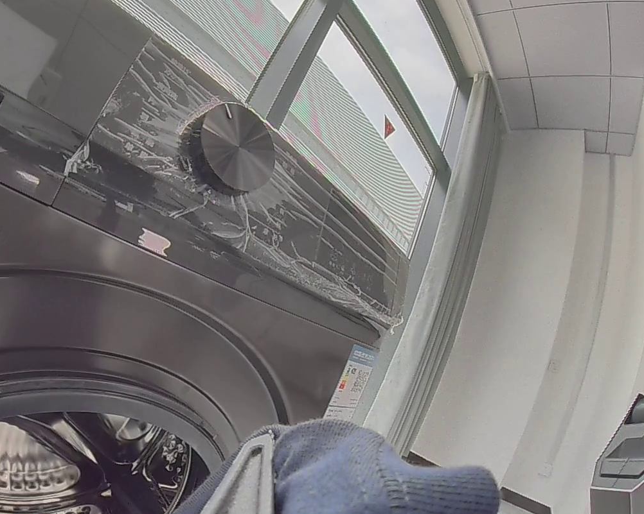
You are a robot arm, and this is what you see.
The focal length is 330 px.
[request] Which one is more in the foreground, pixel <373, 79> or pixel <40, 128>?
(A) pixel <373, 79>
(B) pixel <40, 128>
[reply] (B) pixel <40, 128>
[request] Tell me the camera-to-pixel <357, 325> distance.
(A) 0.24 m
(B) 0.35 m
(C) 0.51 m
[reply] (B) 0.35 m
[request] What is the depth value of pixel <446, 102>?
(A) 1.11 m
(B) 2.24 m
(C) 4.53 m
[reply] (B) 2.24 m
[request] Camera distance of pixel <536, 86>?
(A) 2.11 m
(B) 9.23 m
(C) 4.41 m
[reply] (A) 2.11 m
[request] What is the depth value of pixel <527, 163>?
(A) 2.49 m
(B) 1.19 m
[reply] (A) 2.49 m
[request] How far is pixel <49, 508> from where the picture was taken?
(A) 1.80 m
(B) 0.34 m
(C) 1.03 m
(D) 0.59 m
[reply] (B) 0.34 m
